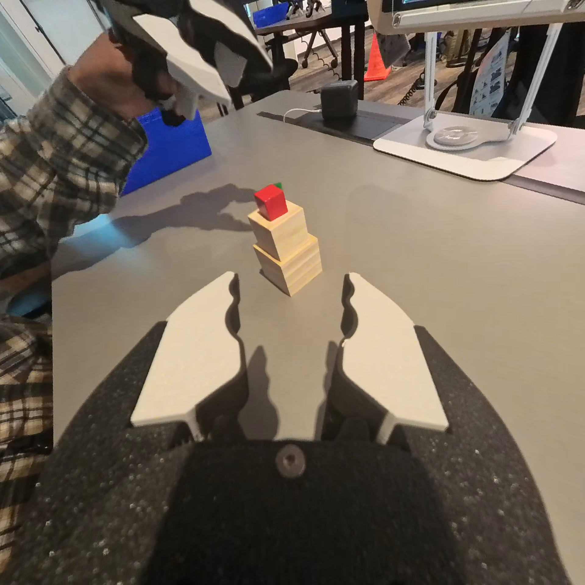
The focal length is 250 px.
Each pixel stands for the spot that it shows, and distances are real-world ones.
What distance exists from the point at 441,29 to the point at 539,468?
475 millimetres

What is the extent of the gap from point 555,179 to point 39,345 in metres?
0.706

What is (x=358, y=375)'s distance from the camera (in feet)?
0.235

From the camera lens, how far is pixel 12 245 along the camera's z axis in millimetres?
313

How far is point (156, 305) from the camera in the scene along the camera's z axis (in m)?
0.311

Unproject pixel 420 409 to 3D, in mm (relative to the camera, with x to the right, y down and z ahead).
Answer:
(33, 30, 63)

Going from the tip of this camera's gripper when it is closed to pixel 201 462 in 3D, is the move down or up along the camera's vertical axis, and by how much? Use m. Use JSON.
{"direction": "down", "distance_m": 0.043}

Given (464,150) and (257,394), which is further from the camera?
(464,150)

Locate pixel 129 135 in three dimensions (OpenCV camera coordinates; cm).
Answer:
(-19.5, -18.8, 29.5)

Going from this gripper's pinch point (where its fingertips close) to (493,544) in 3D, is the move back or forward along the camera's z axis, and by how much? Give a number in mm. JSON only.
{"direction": "back", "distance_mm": 104}

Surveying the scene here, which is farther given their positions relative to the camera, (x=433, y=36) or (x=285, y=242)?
(x=433, y=36)

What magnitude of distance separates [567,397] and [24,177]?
55.7cm

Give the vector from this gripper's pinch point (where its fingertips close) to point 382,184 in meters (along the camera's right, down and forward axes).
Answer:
(0.138, -0.157, 0.234)

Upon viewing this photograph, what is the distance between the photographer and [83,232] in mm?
474

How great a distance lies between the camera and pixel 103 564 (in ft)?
0.122

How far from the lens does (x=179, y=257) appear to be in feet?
1.195

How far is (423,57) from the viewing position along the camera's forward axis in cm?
325.1

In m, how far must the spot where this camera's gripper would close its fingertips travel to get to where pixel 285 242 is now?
0.095

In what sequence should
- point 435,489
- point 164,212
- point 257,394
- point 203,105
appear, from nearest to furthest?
1. point 435,489
2. point 257,394
3. point 164,212
4. point 203,105

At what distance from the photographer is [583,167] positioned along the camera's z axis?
1.021 ft

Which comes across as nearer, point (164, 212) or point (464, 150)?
point (464, 150)

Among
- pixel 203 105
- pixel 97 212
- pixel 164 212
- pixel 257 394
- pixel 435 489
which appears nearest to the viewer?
pixel 435 489

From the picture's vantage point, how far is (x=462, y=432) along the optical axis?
0.192ft

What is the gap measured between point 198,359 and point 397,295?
0.222 m

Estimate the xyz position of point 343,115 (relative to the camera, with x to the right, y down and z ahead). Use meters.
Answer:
(0.115, -0.401, 0.556)

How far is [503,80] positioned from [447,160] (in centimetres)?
138.7

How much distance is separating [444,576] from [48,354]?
0.466 meters
